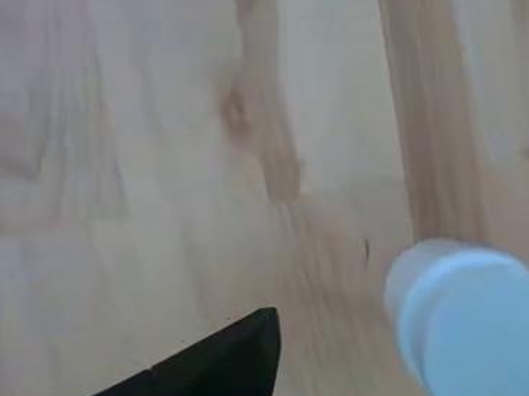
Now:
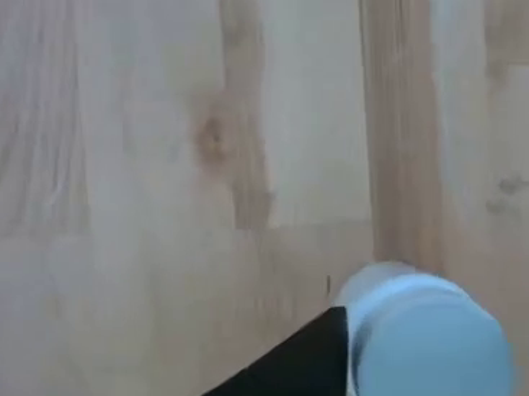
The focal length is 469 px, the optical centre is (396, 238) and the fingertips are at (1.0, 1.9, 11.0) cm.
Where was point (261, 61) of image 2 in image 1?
[277, 24]
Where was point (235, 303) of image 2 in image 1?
[275, 273]
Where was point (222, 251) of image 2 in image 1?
[257, 223]
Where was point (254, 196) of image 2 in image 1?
[283, 164]
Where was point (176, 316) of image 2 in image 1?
[219, 290]
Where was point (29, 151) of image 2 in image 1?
[62, 142]
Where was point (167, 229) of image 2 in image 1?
[202, 206]
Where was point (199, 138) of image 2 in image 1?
[223, 112]
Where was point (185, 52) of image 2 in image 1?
[200, 25]
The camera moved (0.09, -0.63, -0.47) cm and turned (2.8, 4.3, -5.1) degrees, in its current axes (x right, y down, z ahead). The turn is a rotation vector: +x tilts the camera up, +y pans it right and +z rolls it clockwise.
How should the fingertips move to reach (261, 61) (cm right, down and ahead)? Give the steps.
In image 1: (277, 24)
Lens distortion: small
Corrected for the turn = (277, 24) rotated by (-2.8, -4.3, 5.1) degrees = (260, 36)
Parallax in y = 36 - 61 = -25 px
Pixels from centre = 36 - 238 = -202 px
Depth = (focal length · move down - pixels from centre · move ahead) / parallax = (469 · (-0.63) - (-202) · (-0.47)) / (-25) = (-295.47 - 94.94) / (-25) = -390.41 / (-25) = 15.6 cm
Right of the camera = (x - centre x) · depth / focal length = (261 - 396) · 15.6 / 469 = -4.5 cm
Down from the camera = (y - centre y) · depth / focal length = (61 - 238) · 15.6 / 469 = -5.9 cm
From the fingertips = (right, down, depth) - fingertips = (-4.5, -5.9, 15.6) - (1.0, 1.9, 11.0) = (-5.5, -7.8, 4.6) cm
Is that point where the fingertips would close? no
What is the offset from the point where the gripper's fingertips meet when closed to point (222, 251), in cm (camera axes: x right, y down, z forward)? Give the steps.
In image 1: (257, 223)
Lens distortion: small
Corrected for the turn = (257, 223) rotated by (-2.8, -4.3, 5.1) degrees = (219, 232)
Parallax in y = 232 - 251 = -19 px
Pixels from centre = 232 - 238 = -6 px
Depth = (focal length · move down - pixels from centre · move ahead) / parallax = (469 · (-0.63) - (-6) · (-0.47)) / (-19) = (-295.47 - 2.82) / (-19) = -298.29 / (-19) = 15.7 cm
Right of the camera = (x - centre x) · depth / focal length = (222 - 396) · 15.7 / 469 = -5.8 cm
Down from the camera = (y - centre y) · depth / focal length = (251 - 238) · 15.7 / 469 = 0.4 cm
From the fingertips = (right, down, depth) - fingertips = (-5.8, 0.4, 15.7) - (1.0, 1.9, 11.0) = (-6.8, -1.5, 4.7) cm
Is that point where the fingertips would close? no
